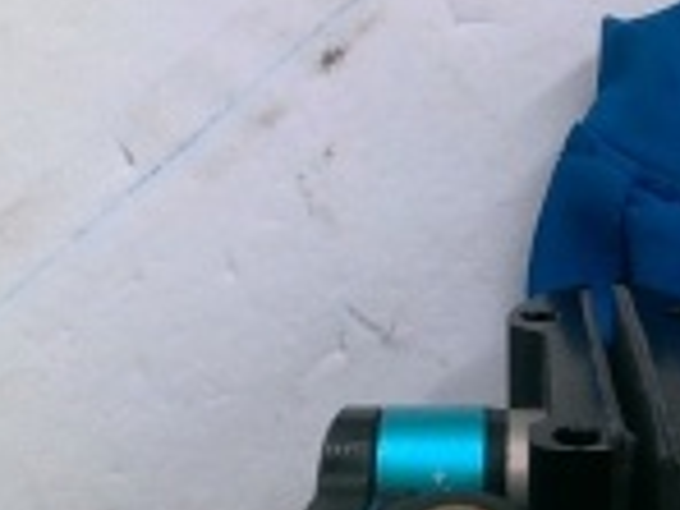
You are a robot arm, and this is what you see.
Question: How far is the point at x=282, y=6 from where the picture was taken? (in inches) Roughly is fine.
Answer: The point at x=282, y=6 sits about 6 in away.

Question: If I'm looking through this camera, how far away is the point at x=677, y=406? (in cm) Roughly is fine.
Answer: Depth: 8 cm.

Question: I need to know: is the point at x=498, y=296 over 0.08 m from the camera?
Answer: Yes.

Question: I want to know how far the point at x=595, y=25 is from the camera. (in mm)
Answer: It's about 138 mm away.

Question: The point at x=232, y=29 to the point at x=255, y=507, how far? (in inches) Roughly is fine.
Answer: Close to 3 in.

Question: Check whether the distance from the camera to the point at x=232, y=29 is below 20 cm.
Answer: Yes.

